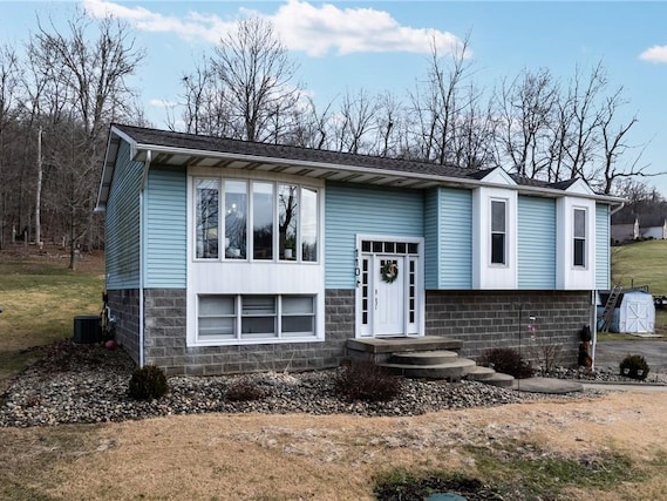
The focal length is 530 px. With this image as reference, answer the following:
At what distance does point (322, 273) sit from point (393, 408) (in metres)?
3.79

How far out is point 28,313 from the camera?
18.4m

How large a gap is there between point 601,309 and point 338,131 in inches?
708

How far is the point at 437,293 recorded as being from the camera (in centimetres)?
1238

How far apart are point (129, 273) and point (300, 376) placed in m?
4.39

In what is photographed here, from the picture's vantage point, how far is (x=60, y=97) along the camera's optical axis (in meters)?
31.0

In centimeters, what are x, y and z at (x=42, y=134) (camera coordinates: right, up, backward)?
(-1733, 692, -3217)

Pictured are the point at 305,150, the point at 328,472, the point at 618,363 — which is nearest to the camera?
the point at 328,472

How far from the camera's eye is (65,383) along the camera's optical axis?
926 cm

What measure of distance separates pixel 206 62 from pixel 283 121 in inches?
234

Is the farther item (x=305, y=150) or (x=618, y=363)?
(x=618, y=363)

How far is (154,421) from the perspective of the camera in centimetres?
721

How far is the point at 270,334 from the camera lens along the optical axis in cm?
1066

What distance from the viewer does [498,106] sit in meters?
32.6

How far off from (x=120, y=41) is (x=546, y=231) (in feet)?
88.5

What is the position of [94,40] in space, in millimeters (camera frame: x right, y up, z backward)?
(-13469, 11826, -30336)

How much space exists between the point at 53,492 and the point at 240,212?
6.27 m

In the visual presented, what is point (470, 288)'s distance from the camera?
12.2m

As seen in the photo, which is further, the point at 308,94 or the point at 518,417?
the point at 308,94

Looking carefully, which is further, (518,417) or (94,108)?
(94,108)

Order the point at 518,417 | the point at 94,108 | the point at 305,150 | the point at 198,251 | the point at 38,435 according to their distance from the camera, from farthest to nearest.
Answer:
the point at 94,108
the point at 305,150
the point at 198,251
the point at 518,417
the point at 38,435

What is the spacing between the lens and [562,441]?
6.83 m

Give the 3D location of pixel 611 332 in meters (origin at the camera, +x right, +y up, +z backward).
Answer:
(13.54, -4.00, -25.83)
